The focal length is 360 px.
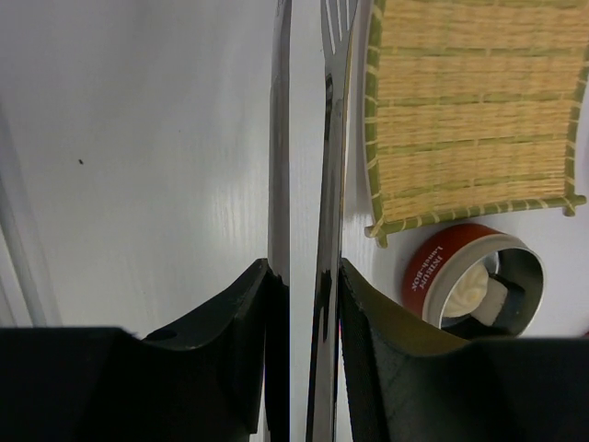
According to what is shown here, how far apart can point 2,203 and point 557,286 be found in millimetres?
510

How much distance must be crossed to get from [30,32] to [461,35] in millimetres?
272

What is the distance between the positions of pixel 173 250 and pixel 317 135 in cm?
12.9

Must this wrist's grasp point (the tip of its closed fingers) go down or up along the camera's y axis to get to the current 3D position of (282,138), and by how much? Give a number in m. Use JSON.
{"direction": "up", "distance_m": 0.076}

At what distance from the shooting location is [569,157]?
1.049 feet

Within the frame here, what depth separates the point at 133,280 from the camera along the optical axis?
248mm

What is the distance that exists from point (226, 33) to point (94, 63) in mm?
77

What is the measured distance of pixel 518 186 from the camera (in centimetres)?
31.9

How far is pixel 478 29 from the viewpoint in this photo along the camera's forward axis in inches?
10.33

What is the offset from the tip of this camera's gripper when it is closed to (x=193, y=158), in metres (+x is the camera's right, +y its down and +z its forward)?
(-0.070, -0.060, 0.085)

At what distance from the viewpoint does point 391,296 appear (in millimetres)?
327

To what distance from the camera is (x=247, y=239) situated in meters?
0.264

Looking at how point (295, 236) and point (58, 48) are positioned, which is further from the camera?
point (295, 236)

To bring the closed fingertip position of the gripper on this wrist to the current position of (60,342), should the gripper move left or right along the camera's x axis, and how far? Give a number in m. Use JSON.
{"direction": "left", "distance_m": 0.024}

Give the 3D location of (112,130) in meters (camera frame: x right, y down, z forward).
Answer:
(-0.112, -0.055, 0.214)

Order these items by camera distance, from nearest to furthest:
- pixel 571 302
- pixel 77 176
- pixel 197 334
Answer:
pixel 197 334
pixel 77 176
pixel 571 302

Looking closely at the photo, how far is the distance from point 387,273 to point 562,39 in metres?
0.236

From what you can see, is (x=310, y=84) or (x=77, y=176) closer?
(x=77, y=176)

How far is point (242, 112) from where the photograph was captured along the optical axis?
23.4 centimetres

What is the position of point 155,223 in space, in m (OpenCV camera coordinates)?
(-0.096, 0.001, 0.240)

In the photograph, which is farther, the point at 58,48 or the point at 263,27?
the point at 263,27

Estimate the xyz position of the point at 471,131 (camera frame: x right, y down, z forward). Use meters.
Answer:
(0.140, -0.073, 0.290)

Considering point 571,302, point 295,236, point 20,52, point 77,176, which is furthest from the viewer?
point 571,302

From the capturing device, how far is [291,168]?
0.839 ft

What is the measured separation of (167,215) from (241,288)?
15.1 centimetres

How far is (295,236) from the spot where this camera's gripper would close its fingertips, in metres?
0.127

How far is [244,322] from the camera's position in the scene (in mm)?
86
